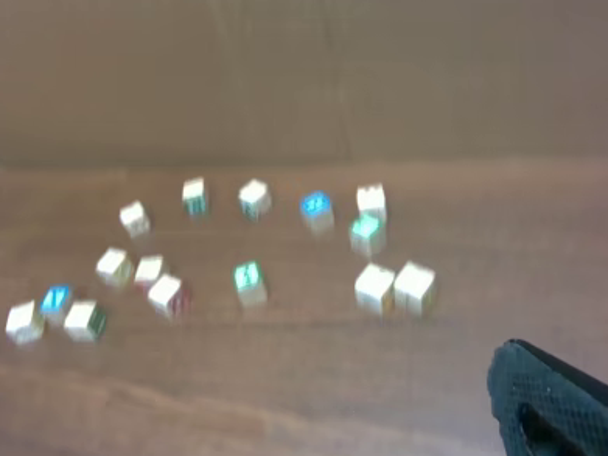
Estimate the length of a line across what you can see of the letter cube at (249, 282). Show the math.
True size ≈ 4.5 cm
Endpoints: (243, 263), (256, 303)
Apparent size = √((256 − 243)² + (303 − 263)²) = 42 px
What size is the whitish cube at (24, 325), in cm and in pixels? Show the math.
True size ≈ 4.6 cm
Endpoints: (17, 305), (30, 342)
Apparent size = √((30 − 17)² + (342 − 305)²) = 39 px
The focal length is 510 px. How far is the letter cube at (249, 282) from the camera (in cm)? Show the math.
Distance = focal length × true size / apparent size = 510 × 4.5 / 42 = 54.6 cm
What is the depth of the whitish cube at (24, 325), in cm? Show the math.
Distance = focal length × true size / apparent size = 510 × 4.6 / 39 = 60.2 cm
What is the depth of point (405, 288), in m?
0.48
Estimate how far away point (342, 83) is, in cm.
64.1
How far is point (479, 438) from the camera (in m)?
0.39
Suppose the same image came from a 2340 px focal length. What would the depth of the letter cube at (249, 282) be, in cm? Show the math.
Distance = focal length × true size / apparent size = 2340 × 4.5 / 42 = 250.7 cm
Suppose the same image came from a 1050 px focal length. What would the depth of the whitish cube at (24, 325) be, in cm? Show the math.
Distance = focal length × true size / apparent size = 1050 × 4.6 / 39 = 123.8 cm
